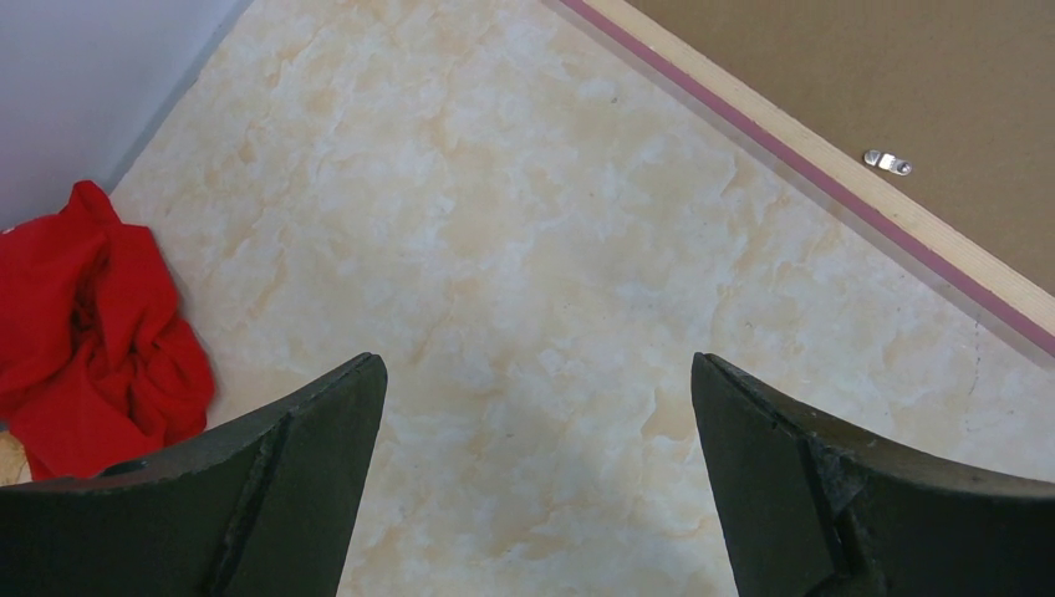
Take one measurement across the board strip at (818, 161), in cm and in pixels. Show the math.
Real size ≈ 2.3 cm
Edges: (807, 178), (830, 145)
Apparent size = √((830 − 807)² + (178 − 145)²) = 40 px
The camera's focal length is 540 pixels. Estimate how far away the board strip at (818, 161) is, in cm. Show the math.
Depth = focal length × real size / apparent size = 540 × 2.3 / 40 = 31.1 cm
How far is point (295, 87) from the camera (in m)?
0.415
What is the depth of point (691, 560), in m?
0.303
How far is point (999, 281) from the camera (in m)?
0.280
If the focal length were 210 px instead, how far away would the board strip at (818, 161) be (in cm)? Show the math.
Depth = focal length × real size / apparent size = 210 × 2.3 / 40 = 12.1 cm
